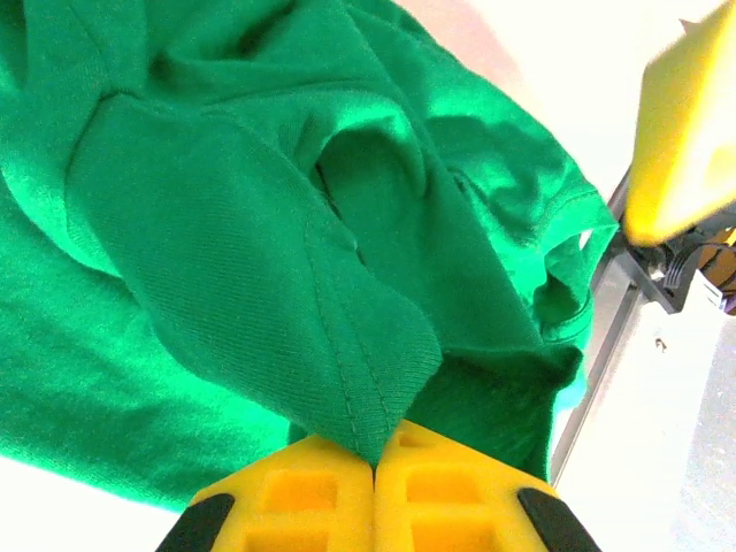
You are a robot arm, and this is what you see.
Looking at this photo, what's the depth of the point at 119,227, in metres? approximately 0.097 m
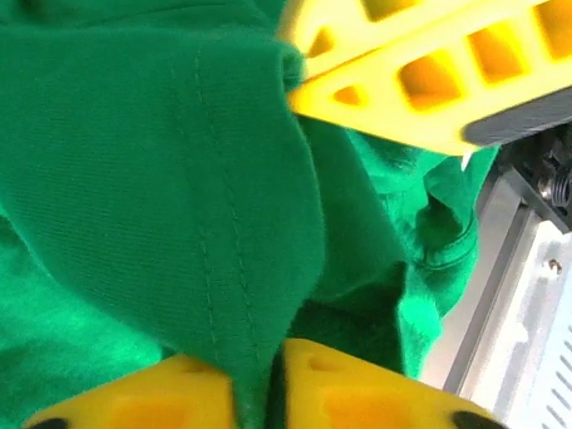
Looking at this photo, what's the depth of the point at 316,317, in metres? approximately 0.131 m
